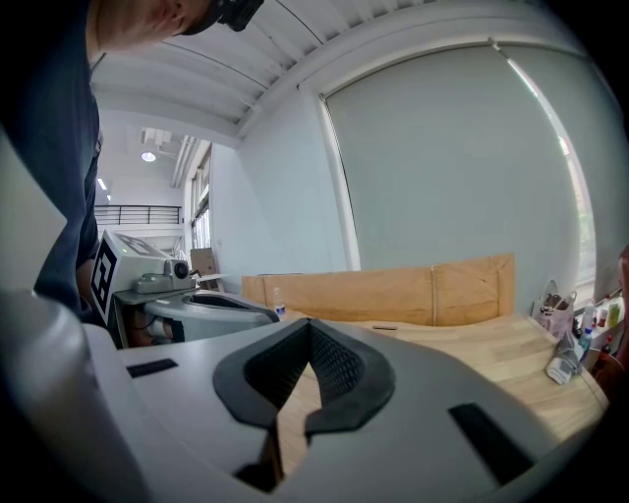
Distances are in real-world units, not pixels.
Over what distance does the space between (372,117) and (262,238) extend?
138.1 cm

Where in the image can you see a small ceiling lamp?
[146, 157]

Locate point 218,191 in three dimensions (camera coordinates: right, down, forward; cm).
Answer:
(-154.9, -93.8, 207.2)

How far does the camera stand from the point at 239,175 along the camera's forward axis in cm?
164.4

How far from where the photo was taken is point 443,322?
0.523 metres

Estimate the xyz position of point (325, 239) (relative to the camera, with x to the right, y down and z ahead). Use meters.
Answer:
(0.073, -0.064, 0.964)

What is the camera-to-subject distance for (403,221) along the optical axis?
2.710ft

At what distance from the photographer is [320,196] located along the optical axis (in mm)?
953

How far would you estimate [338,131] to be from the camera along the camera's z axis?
1008mm

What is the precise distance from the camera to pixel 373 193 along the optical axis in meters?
0.915

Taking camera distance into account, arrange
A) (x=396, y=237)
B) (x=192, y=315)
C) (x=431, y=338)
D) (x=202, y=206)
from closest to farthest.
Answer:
(x=192, y=315) < (x=431, y=338) < (x=396, y=237) < (x=202, y=206)

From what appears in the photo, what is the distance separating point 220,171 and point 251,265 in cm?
177.2

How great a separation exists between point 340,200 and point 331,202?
0.223 ft

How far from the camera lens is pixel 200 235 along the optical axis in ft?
12.533

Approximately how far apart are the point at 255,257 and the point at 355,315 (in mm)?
1130

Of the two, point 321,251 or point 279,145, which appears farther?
point 279,145

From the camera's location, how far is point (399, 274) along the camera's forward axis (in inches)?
25.55

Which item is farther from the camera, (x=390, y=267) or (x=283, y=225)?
(x=283, y=225)
